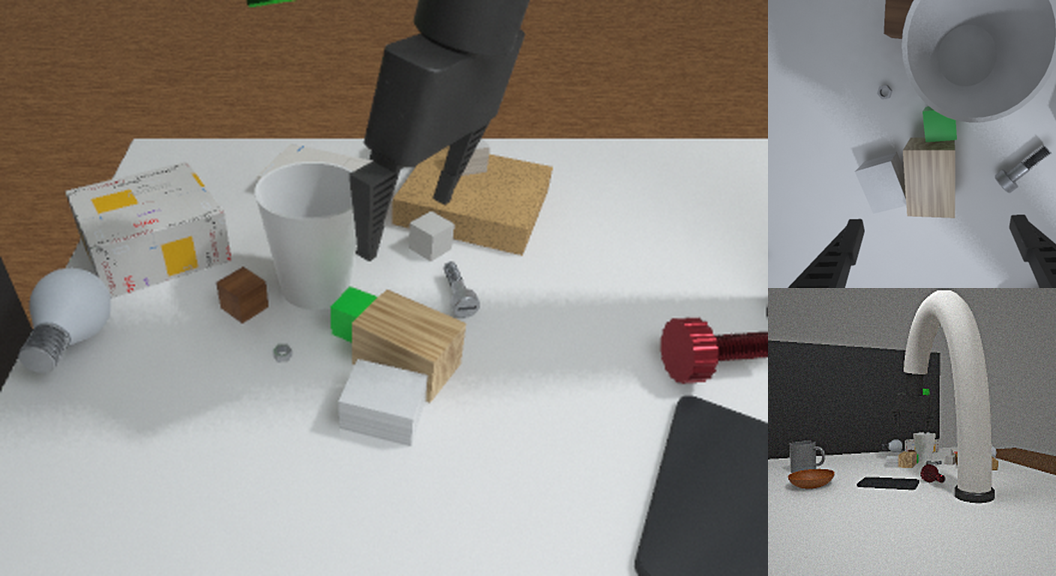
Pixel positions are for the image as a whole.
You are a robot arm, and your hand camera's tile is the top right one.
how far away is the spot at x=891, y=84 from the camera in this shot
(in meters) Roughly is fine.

0.24 m

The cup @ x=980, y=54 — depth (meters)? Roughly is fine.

0.21 m

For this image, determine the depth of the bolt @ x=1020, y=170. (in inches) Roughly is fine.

9 in

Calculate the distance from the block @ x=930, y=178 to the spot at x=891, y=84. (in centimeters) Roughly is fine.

10 cm

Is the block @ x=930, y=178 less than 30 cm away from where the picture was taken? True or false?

true

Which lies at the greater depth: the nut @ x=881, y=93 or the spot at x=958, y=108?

the nut @ x=881, y=93

